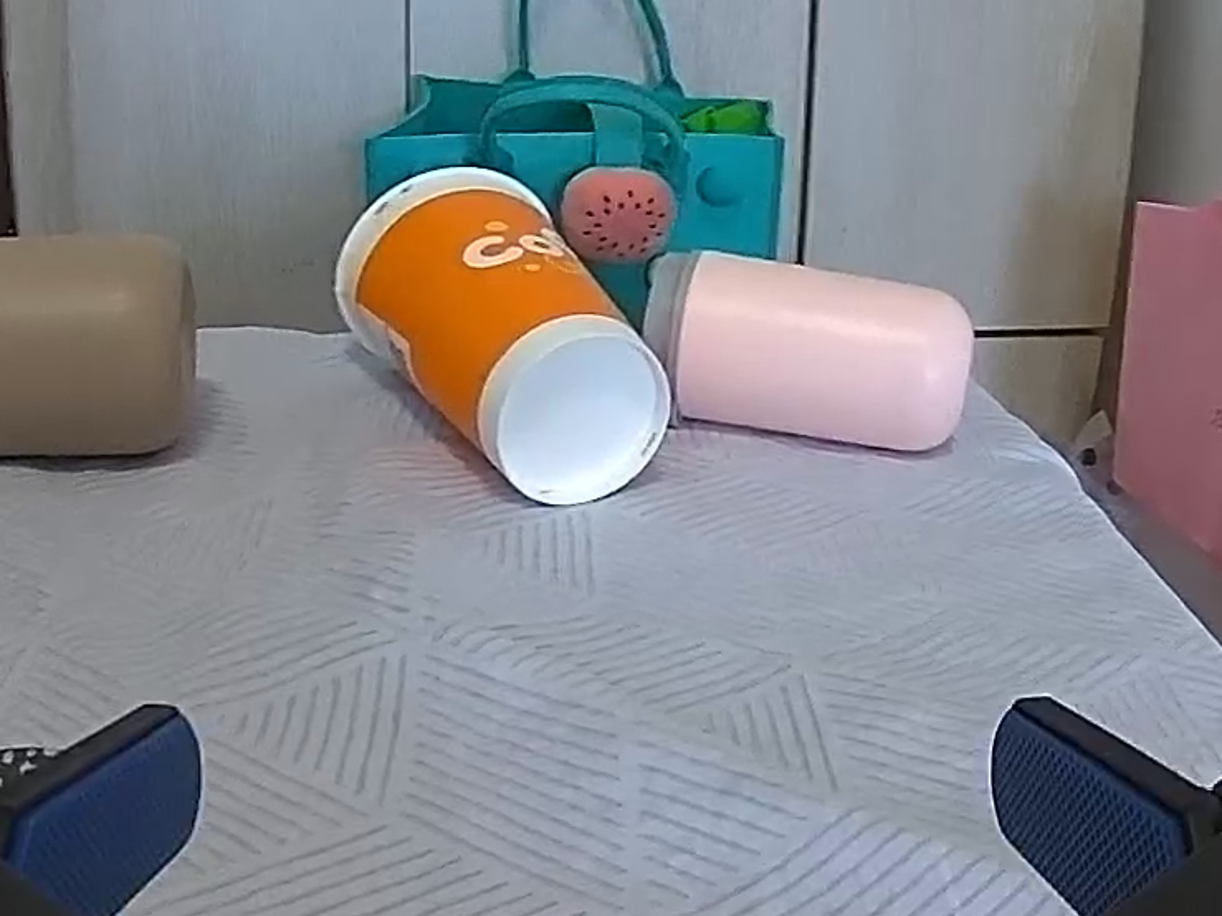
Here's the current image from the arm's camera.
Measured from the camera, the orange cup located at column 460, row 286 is 39.7 cm away.
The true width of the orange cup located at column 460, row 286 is 6.6 cm.
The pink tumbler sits 41.9 cm from the camera.
